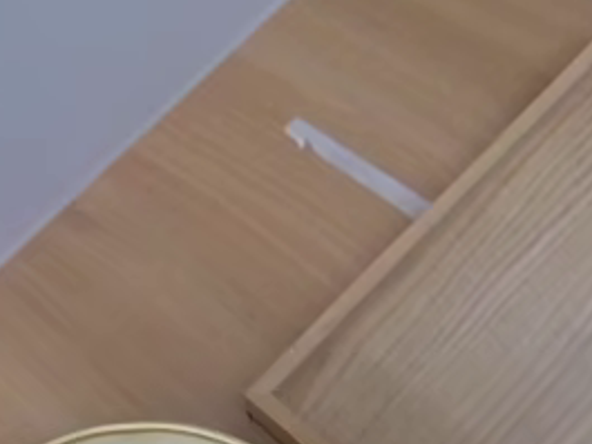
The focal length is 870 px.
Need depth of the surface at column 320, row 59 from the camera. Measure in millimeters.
484 millimeters.
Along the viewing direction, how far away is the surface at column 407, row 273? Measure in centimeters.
40.5 centimeters.
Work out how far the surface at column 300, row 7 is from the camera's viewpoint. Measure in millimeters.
502 millimeters.
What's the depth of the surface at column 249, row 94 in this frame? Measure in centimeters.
47.4 centimeters.
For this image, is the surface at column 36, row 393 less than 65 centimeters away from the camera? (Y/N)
Y.
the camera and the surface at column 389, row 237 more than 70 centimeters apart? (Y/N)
N.
